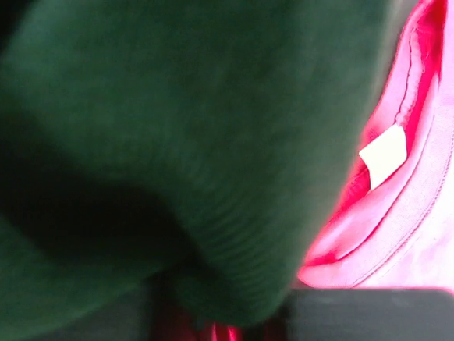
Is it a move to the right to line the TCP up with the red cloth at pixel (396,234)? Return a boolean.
true
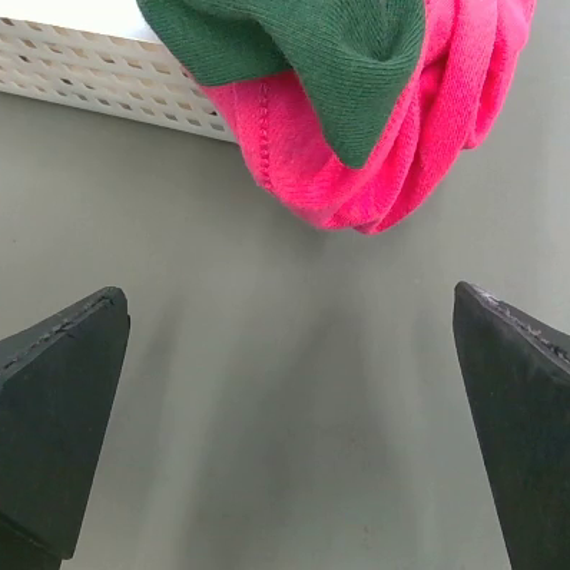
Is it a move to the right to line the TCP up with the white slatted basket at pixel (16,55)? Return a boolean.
false
